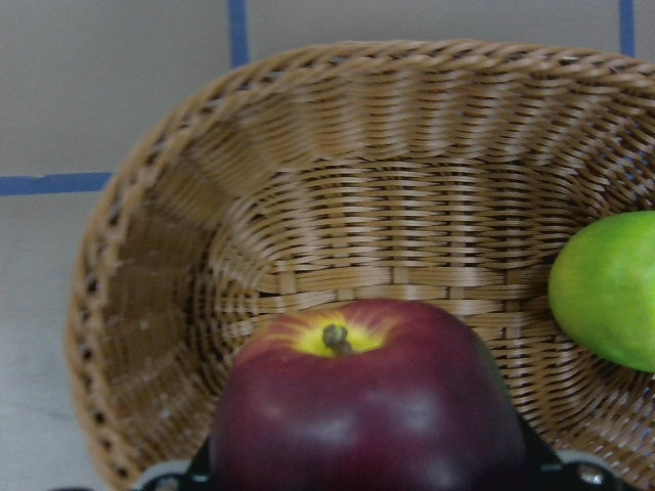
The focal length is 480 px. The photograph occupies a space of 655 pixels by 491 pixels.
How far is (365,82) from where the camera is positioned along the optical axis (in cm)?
19.7

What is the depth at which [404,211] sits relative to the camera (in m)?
0.238

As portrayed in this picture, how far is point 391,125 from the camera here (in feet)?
0.725

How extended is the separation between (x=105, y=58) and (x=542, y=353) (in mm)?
265

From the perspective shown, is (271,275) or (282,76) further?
(271,275)

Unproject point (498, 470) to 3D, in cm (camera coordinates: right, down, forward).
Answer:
(3.8, 5.0, 10.5)

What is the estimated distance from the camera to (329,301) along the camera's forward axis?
234mm

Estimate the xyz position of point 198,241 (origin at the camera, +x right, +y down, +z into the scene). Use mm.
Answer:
(-61, -2, 220)

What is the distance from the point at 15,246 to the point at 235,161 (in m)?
0.115

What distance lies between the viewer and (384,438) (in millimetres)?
113

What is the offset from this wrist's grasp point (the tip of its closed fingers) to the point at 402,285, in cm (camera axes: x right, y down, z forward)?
(2.5, -3.7, 7.9)

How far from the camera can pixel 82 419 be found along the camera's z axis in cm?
17.4

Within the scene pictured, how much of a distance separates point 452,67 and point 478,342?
0.111 m

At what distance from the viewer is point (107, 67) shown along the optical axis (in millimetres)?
228

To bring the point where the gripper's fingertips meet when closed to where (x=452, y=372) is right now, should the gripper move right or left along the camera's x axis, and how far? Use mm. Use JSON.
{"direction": "right", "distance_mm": 20}

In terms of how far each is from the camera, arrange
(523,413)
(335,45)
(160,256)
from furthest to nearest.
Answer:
1. (523,413)
2. (160,256)
3. (335,45)

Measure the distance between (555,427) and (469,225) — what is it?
11.9cm

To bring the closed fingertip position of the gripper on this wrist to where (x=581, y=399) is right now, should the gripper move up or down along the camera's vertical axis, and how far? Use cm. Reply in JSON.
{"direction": "down", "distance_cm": 2.5}

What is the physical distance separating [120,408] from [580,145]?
236 mm

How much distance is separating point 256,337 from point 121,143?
0.438ft

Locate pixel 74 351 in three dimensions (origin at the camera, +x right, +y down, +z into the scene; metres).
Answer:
(-0.094, 0.039, 0.174)

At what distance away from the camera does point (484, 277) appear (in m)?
0.245

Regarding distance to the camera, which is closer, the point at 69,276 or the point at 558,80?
the point at 558,80

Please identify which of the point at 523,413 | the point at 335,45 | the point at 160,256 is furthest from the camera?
the point at 523,413

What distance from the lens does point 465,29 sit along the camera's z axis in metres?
0.250

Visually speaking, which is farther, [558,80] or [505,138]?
[505,138]

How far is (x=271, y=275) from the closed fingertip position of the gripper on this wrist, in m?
0.092
